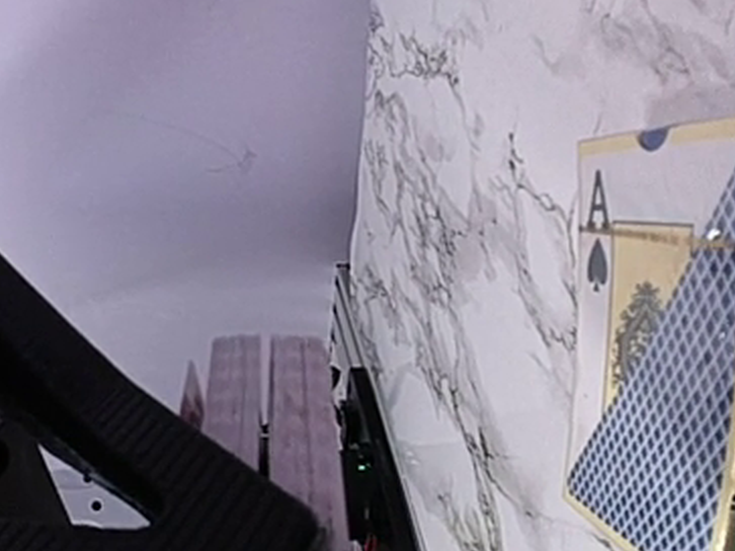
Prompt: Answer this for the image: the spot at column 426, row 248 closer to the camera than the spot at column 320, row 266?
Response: yes

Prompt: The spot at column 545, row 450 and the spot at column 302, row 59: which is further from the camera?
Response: the spot at column 302, row 59

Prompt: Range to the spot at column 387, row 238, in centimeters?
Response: 44.0 cm

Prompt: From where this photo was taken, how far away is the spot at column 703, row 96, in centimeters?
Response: 14.3 cm

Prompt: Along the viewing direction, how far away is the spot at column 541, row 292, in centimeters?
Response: 23.0 cm

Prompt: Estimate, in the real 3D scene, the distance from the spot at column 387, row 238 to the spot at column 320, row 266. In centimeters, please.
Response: 19.1 cm

